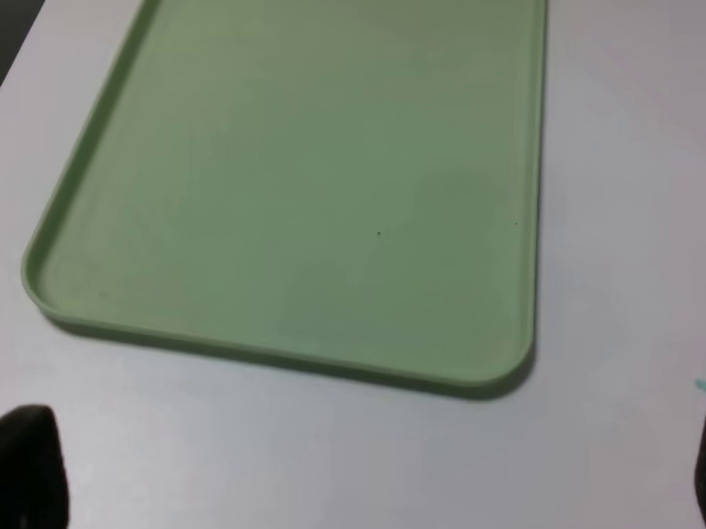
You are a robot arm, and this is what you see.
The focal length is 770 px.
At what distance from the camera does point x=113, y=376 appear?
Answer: 37.9 cm.
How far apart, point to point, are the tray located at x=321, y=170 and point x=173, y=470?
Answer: 19.0 cm.
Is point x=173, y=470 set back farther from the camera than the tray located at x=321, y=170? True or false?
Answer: False.
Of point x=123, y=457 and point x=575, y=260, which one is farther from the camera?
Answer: Point x=575, y=260.
